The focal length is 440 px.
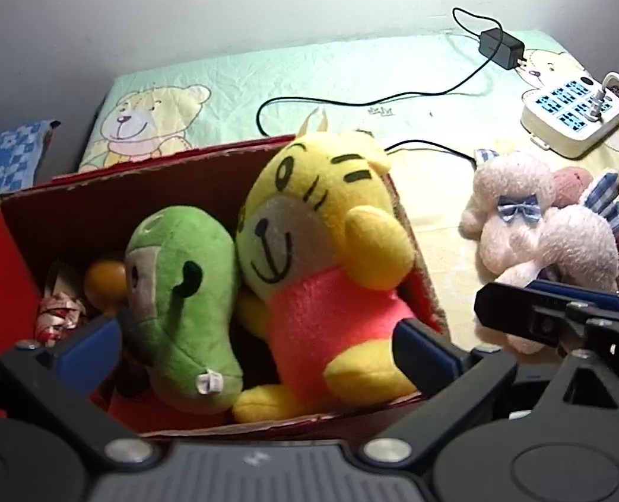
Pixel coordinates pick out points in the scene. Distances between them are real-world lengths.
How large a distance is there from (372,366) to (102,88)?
0.671 meters

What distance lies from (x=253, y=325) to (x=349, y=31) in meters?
0.541

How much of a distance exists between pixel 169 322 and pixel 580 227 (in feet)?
0.953

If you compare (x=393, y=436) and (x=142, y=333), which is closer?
(x=393, y=436)

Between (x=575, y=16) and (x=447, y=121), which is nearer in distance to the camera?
(x=447, y=121)

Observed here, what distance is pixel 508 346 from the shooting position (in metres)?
0.335

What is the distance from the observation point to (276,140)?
0.303 m

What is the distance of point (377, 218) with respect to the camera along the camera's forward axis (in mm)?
213

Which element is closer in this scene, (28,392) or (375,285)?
(28,392)

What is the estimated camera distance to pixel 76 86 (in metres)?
0.630

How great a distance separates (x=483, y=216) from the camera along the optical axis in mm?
393

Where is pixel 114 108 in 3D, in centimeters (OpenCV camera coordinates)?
(-27.9, -20.4, 56.7)

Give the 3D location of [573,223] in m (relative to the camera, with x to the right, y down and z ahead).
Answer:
(0.200, -0.017, 0.289)

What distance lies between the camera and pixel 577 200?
36.6 cm

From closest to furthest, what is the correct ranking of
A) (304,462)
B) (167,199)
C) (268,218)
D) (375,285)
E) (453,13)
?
(304,462) < (375,285) < (268,218) < (167,199) < (453,13)

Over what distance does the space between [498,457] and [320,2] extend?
67.0 centimetres

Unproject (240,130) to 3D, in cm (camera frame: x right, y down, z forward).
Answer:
(-8.3, -14.5, 51.5)

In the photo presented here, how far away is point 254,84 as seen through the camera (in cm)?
58.0

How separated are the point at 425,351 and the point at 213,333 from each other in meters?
0.157

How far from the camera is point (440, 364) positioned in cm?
11.2

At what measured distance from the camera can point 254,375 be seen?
280 mm

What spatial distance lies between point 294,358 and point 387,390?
2.64 inches

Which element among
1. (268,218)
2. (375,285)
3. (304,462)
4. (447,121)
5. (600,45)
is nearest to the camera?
(304,462)
